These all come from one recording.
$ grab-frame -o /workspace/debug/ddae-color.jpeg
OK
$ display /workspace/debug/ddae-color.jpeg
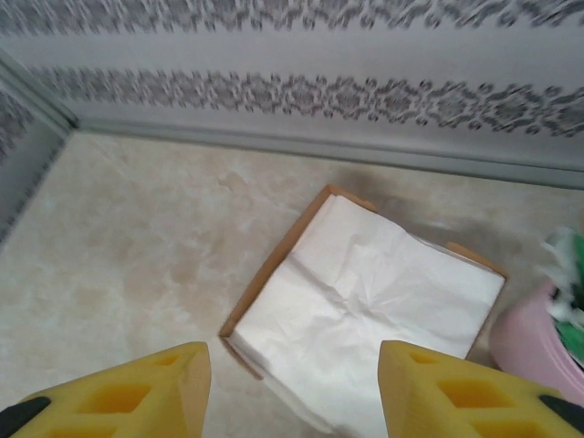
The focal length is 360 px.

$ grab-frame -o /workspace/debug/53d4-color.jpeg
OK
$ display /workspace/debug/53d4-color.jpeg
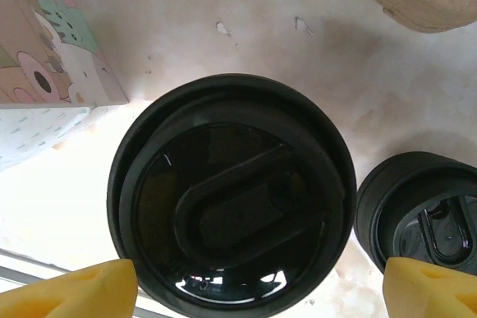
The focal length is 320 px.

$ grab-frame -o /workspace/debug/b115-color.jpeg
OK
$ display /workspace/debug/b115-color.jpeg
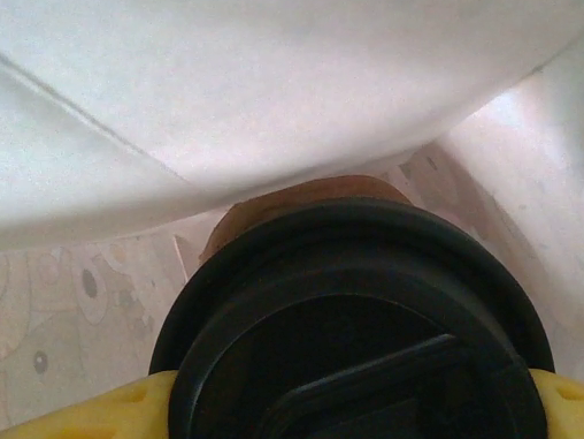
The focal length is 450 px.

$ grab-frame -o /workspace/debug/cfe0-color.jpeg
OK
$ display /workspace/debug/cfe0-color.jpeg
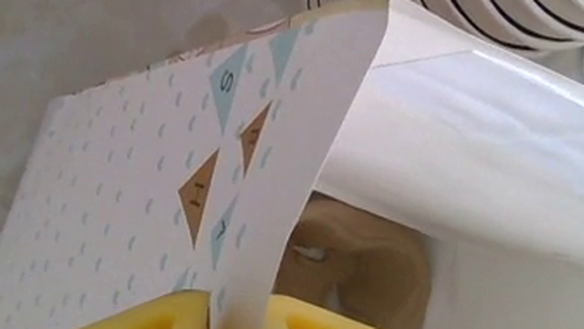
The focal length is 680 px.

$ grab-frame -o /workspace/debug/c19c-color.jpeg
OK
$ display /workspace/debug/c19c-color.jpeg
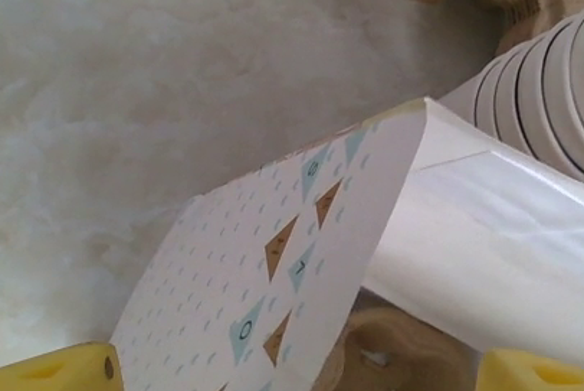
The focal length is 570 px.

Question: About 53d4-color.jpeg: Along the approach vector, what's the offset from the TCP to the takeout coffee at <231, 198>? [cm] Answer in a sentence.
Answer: The takeout coffee at <231, 198> is 1.4 cm ahead.

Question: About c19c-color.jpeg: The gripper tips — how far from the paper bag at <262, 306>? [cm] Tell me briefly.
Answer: 4.5 cm, roughly.

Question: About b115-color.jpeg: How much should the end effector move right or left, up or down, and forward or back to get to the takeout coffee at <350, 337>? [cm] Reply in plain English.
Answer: 0.1 cm left, 2.1 cm up and 0.6 cm back, relative to the hand.

